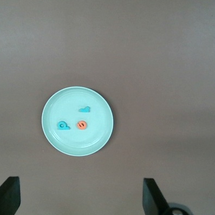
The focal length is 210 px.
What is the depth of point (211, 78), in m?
0.55
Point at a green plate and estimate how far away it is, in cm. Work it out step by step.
Pixel: (96, 134)
Edges: (43, 110), (111, 132)
Size in the image = sqrt((111 - 43)^2 + (132 - 110)^2) = 71 px
Actual size ≈ 19.9 cm
Depth = focal length * actual size / size in the image = 210 * 19.9 / 71 = 58.9 cm
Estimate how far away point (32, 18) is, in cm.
55.5
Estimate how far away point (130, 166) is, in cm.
61.6
